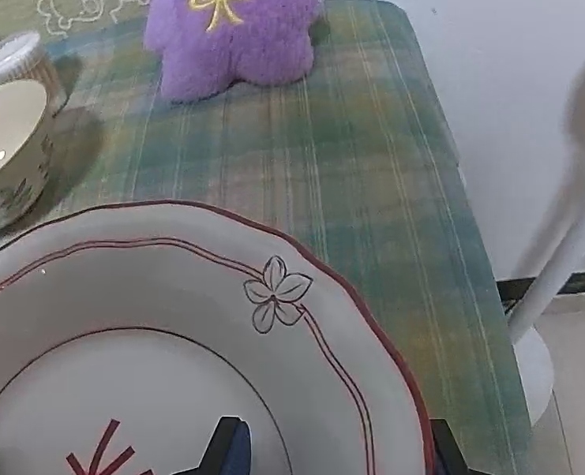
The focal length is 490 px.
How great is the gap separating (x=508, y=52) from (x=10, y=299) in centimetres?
56.1

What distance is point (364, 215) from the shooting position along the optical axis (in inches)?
11.15

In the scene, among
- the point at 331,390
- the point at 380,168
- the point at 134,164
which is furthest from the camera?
the point at 134,164

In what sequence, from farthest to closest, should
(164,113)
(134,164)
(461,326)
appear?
(164,113), (134,164), (461,326)

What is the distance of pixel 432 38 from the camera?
502 millimetres

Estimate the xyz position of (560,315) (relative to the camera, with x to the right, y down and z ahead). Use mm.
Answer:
(619, 165, 993)

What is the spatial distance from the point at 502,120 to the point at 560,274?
0.228 metres

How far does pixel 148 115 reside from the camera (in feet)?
1.209

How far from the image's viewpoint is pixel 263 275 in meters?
0.132

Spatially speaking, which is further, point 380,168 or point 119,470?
point 380,168

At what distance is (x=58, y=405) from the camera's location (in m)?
0.138

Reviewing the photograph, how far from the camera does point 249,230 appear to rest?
0.450 ft

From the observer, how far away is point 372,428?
0.101m

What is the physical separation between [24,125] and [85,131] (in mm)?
63

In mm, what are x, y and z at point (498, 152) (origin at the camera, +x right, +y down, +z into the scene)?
(291, -129, 649)

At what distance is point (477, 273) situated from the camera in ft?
0.829

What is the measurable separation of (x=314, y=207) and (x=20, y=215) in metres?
0.218

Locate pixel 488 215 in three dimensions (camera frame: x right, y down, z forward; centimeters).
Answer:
(32.4, -4.4, 76.8)

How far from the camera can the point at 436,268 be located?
257 millimetres

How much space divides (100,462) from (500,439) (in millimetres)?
174

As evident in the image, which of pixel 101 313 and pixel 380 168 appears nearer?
pixel 101 313

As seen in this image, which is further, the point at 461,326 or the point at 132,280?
the point at 461,326
